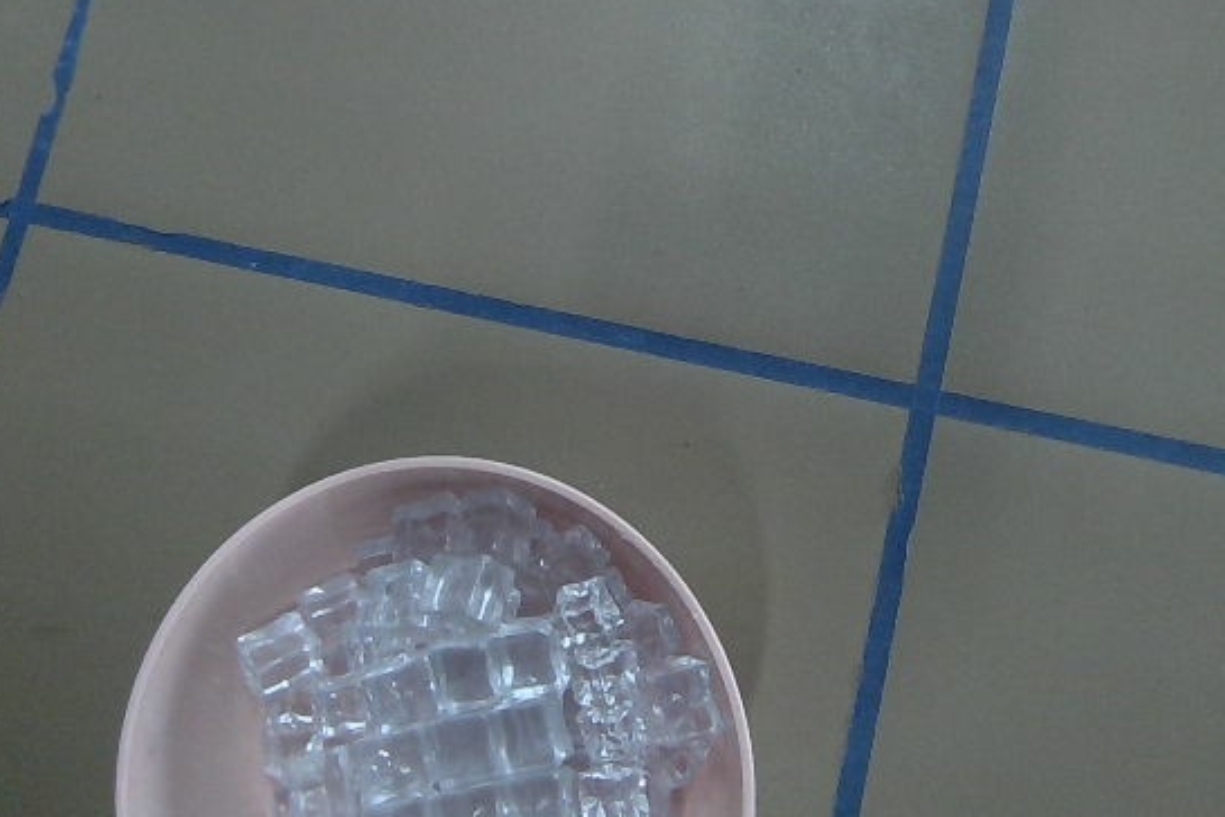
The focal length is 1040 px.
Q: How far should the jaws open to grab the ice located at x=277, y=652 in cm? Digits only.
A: 2.5
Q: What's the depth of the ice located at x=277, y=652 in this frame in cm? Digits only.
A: 37.5
